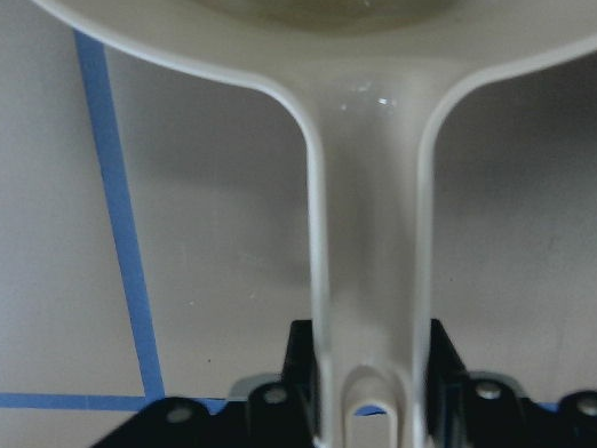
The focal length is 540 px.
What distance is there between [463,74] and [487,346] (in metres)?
0.150

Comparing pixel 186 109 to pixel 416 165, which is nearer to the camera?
pixel 416 165

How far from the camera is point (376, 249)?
0.527 feet

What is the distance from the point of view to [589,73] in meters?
0.183

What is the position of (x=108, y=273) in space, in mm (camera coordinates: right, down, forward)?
(-82, 21, 235)

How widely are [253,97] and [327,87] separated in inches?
1.97

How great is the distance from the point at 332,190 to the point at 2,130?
0.136 meters

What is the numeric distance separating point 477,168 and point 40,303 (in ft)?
0.644

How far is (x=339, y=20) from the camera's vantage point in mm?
179

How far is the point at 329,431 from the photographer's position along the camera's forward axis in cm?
14.6

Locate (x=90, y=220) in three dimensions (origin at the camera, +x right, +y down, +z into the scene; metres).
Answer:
(-0.085, -0.002, 0.224)

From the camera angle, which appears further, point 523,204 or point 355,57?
point 523,204

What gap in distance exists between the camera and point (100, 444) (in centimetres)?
9.7

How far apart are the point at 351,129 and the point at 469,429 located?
3.52 inches

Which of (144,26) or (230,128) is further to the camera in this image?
(230,128)

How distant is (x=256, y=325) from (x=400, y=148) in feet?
0.403

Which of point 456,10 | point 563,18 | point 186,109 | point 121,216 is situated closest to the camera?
point 563,18

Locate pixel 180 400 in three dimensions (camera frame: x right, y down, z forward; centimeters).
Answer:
(-2.4, 3.5, 10.9)

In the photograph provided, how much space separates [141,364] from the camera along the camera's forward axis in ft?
0.841

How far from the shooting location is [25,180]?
21.8 centimetres

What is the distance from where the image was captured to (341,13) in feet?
0.584

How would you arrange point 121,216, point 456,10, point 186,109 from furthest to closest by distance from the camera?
point 121,216, point 186,109, point 456,10

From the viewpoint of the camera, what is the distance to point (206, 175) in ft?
0.693
